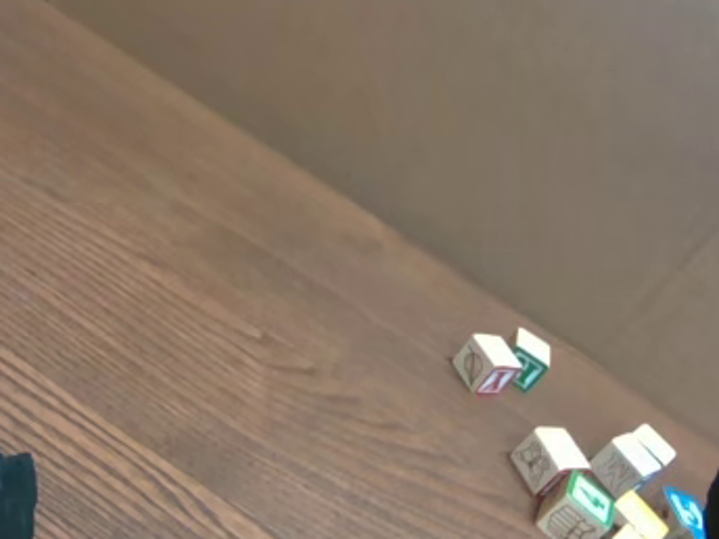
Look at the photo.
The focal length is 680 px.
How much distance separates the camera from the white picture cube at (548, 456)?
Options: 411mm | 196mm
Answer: 411mm
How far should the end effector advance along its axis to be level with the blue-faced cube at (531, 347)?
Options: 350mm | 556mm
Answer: 350mm
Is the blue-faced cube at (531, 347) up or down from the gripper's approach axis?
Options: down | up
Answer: down
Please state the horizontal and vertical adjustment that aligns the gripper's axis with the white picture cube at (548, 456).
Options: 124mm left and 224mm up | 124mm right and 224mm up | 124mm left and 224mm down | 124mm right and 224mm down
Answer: 124mm right and 224mm down
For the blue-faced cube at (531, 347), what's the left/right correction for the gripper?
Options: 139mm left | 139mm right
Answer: 139mm right
